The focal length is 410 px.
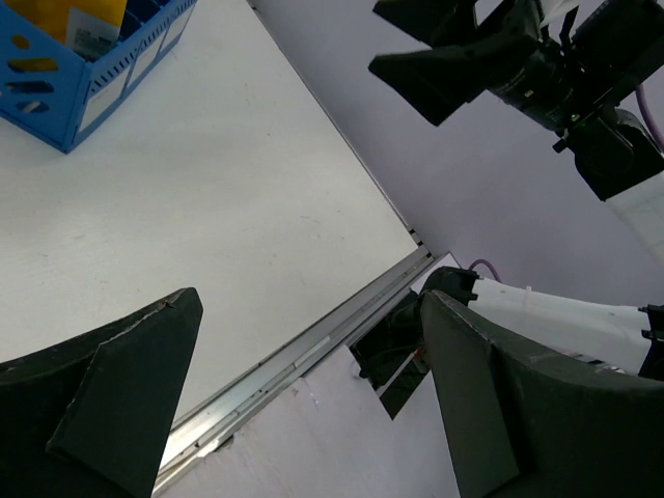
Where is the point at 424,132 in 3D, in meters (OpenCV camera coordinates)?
(0.196, -0.235, 0.790)

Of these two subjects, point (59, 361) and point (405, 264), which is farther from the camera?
point (405, 264)

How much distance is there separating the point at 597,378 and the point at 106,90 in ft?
1.624

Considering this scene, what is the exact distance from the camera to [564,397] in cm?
6.1

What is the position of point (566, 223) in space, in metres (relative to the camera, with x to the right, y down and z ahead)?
(0.425, -0.051, 0.706)

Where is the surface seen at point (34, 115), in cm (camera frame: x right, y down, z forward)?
(-29.6, -14.1, 41.2)

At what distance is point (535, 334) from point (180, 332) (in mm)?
473

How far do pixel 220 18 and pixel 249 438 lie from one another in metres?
0.724

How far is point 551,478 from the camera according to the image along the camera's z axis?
2.71 inches

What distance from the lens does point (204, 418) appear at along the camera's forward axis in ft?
1.338

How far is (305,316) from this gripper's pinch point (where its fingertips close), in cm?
39.8

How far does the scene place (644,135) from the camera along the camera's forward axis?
350 mm

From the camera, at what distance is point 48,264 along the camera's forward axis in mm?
382

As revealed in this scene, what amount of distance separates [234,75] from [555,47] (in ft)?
1.687

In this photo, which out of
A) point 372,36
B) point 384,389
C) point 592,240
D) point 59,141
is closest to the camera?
point 59,141

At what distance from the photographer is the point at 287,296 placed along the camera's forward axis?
0.540 metres

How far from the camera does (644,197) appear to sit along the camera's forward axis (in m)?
0.369

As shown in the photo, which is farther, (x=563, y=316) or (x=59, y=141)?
(x=563, y=316)

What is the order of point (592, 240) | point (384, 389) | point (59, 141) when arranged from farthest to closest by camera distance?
point (592, 240) > point (384, 389) > point (59, 141)

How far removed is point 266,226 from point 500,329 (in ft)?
1.613

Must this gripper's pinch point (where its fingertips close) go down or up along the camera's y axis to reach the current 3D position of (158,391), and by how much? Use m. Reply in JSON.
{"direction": "down", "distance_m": 0.022}

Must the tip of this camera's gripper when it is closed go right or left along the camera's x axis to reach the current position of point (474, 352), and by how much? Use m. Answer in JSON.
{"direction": "right", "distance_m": 0.042}

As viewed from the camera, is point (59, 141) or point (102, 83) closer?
point (102, 83)

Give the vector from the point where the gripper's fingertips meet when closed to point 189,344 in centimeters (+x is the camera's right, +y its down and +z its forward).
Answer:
(-4.1, 1.5, -0.9)

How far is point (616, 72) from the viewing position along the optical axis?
339 millimetres

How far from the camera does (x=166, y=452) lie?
0.373 metres

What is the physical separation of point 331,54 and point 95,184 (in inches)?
22.85
